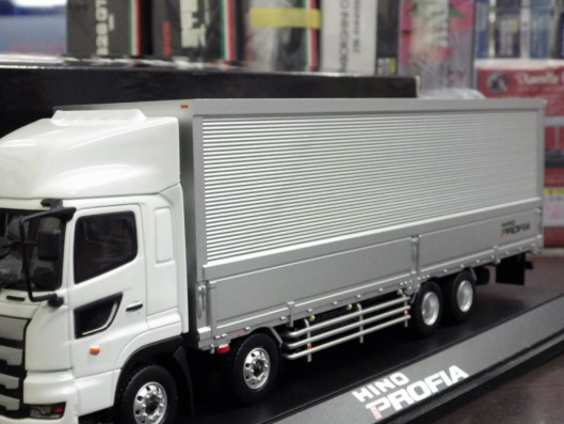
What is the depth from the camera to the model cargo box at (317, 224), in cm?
36.5
